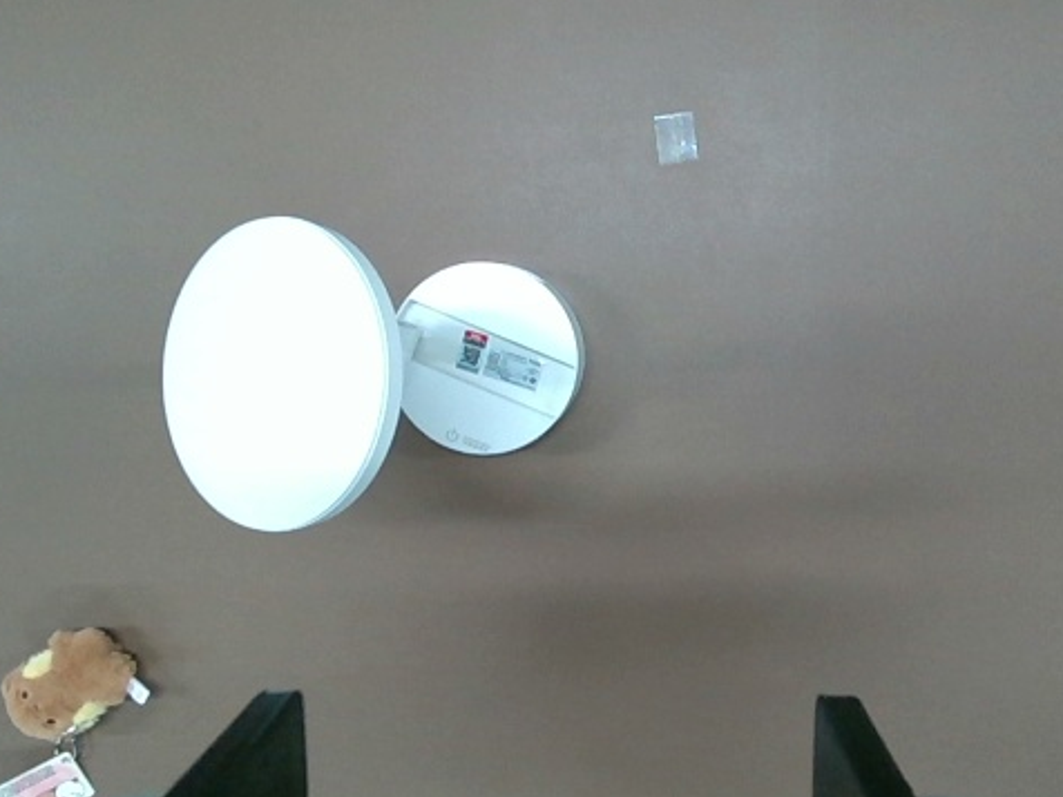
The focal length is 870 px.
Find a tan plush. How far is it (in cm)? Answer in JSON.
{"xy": [61, 690], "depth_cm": 55.7}
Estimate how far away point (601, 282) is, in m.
0.546
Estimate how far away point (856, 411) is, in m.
0.544
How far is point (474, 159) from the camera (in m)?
0.543
